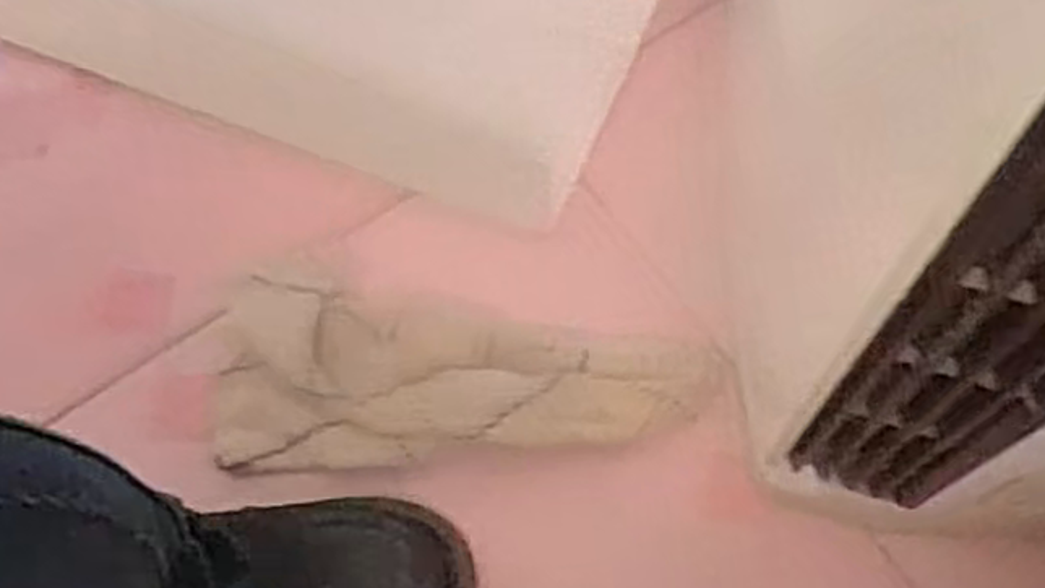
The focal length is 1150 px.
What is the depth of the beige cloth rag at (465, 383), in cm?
74.0
